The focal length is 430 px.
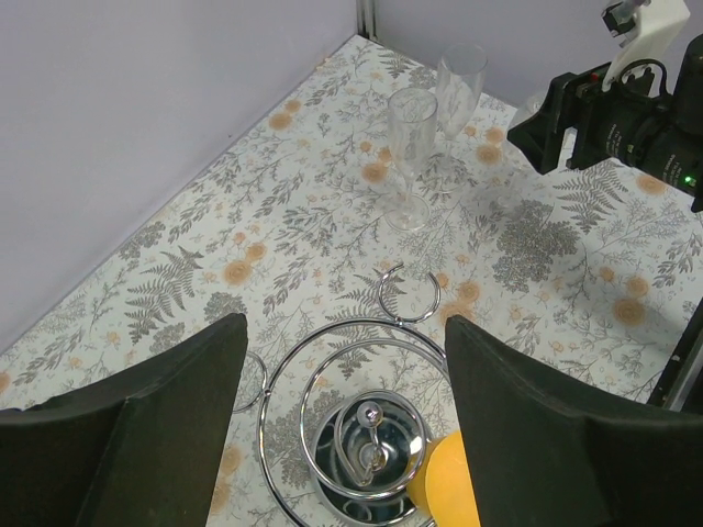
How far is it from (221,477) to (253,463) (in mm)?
40

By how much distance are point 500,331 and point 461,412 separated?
0.45 meters

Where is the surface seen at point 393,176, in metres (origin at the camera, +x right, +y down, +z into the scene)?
(0.062, -0.146, 0.672)

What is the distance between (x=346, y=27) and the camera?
812mm

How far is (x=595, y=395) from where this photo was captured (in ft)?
0.26

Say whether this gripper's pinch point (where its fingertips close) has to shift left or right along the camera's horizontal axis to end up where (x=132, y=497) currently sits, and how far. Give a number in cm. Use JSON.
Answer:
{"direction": "left", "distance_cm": 3.5}

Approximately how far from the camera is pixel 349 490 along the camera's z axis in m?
0.46

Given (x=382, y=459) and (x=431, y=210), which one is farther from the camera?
(x=431, y=210)

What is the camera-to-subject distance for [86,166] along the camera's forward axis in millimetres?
556

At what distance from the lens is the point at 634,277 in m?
0.57

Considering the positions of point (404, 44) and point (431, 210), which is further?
point (404, 44)

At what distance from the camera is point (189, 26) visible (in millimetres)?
564

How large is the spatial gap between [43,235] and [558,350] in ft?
2.25

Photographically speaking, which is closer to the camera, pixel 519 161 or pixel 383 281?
pixel 383 281

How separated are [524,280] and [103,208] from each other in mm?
601

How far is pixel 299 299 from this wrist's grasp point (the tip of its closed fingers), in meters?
0.45

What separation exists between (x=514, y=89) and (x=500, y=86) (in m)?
0.03

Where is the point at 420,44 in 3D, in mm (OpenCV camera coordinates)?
(127, -434, 819)

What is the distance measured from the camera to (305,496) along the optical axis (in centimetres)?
48.7

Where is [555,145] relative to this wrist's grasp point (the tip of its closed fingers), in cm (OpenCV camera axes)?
(20.5, -14.3, 27.5)

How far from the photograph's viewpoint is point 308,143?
0.72m

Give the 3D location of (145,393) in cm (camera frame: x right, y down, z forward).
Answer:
(-3.9, 2.3, 8.0)

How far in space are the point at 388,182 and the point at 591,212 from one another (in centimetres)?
30.0

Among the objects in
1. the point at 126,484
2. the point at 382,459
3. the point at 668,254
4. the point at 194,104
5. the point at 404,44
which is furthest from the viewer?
the point at 404,44

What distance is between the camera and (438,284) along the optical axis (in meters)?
0.58

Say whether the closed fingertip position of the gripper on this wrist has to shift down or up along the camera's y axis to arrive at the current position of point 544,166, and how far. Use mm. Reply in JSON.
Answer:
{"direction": "up", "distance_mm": 127}

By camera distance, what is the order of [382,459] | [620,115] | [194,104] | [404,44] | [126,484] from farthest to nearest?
[404,44] > [194,104] > [382,459] > [620,115] > [126,484]
